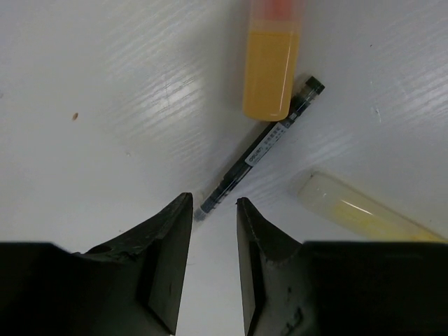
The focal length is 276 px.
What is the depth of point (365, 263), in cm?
3.3
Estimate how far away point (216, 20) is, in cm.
13.4
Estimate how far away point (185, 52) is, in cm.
14.2
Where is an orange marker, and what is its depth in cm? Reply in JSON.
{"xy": [271, 70], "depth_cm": 12.8}
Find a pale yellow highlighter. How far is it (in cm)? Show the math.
Pixel: (357, 211)
Opposite edges: (360, 235), (378, 202)
Apparent size = √((378 - 360)² + (235 - 202)²) = 38 px
True size ≈ 2.4 cm
Depth = focal length · true size / apparent size = 276 · 2.4 / 38 = 17.4 cm
